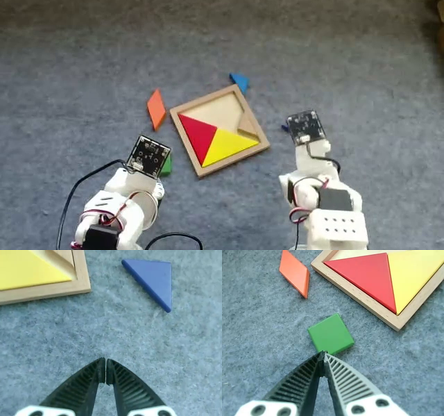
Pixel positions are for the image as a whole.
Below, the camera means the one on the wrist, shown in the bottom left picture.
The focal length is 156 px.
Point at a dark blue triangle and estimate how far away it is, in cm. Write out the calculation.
Location: (153, 279)
Edge pixels: (143, 288), (170, 263)
Apparent size = sqrt((170 - 143)**2 + (288 - 263)**2) = 37 px
Physical size ~ 3.9 cm
Distance = focal length * physical size / apparent size = 156 * 3.9 / 37 = 16.4 cm
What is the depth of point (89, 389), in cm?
9.2
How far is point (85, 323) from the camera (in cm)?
14.8
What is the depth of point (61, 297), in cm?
14.6
